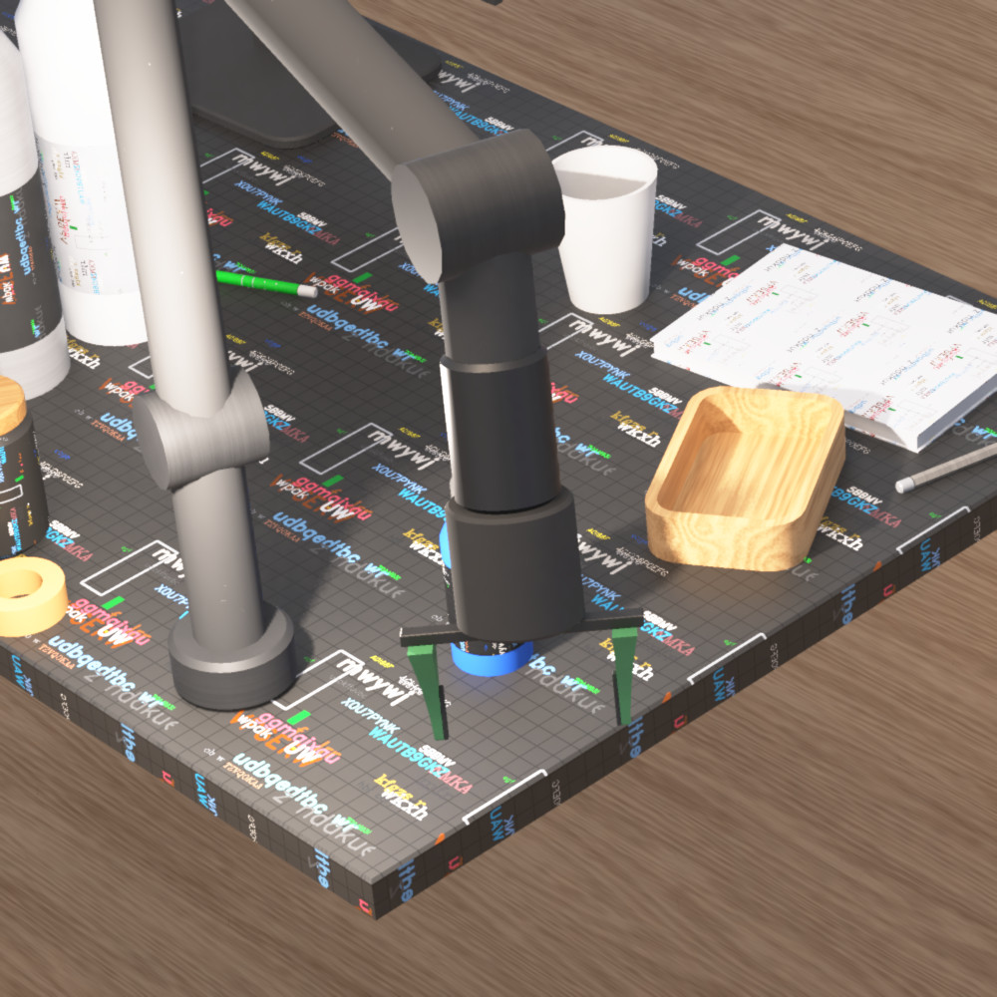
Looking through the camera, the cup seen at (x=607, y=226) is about 9.4 feet away.
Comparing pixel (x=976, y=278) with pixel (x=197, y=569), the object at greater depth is pixel (x=976, y=278).
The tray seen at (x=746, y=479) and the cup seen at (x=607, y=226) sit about 0.8 feet from each other.
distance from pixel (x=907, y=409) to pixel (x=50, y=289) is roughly 1.9 feet
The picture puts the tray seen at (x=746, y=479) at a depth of 9.0 feet.
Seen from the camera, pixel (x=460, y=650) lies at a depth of 8.5 feet.
